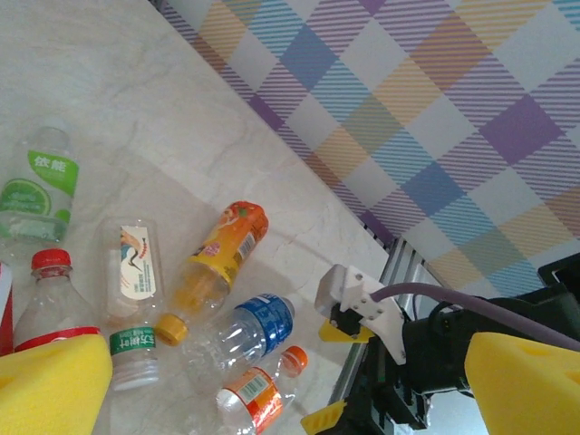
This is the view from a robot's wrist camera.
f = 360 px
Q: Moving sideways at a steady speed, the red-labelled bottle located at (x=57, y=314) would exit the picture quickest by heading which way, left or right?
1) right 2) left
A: 2)
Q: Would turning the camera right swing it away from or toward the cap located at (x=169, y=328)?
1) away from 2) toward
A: 1)
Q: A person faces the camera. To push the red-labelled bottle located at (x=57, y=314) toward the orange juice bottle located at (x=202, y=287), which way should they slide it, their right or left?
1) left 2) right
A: 1)
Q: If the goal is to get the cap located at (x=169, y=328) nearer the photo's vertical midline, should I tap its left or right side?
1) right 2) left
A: 2)
